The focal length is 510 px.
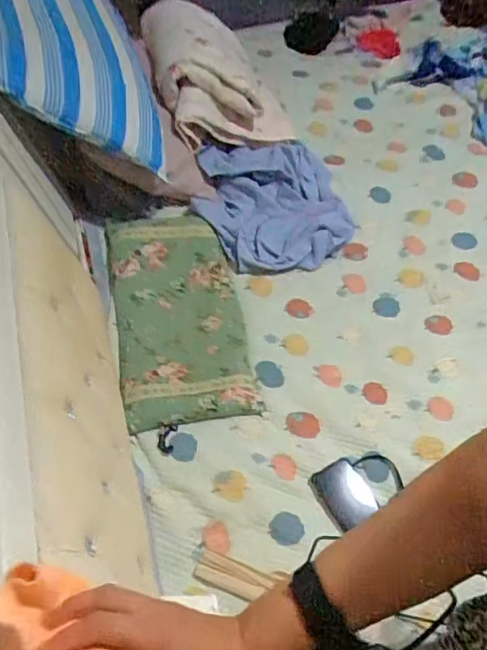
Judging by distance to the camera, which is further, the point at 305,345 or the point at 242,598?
the point at 305,345

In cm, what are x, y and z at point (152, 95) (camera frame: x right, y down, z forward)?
(-20.2, -50.4, 121.0)

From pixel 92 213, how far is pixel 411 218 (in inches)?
30.08

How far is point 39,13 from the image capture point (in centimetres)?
113.3

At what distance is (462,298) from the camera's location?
1129 millimetres

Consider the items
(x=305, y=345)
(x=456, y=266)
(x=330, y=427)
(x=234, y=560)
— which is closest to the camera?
(x=234, y=560)

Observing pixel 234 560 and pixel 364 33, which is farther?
pixel 364 33

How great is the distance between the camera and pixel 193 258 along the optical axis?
3.789ft

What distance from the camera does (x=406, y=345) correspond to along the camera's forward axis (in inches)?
41.36

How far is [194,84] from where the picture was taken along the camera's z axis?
1.216m

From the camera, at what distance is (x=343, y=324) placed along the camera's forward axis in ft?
3.621

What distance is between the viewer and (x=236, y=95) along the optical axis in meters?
1.249

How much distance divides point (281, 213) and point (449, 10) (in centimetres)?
166.7

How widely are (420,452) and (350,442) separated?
12.8cm

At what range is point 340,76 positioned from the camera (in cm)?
170.0

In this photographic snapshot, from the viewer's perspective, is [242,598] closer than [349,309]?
Yes

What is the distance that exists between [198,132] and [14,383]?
868 millimetres

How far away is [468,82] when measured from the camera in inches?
68.37

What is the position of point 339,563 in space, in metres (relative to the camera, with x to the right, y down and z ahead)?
(0.078, 0.193, 0.388)

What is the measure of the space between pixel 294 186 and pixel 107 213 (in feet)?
1.456

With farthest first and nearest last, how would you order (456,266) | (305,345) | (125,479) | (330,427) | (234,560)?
1. (456,266)
2. (305,345)
3. (330,427)
4. (234,560)
5. (125,479)

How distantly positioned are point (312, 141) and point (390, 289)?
0.571 m

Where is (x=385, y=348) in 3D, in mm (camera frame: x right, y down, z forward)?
(295, 50, 1044)
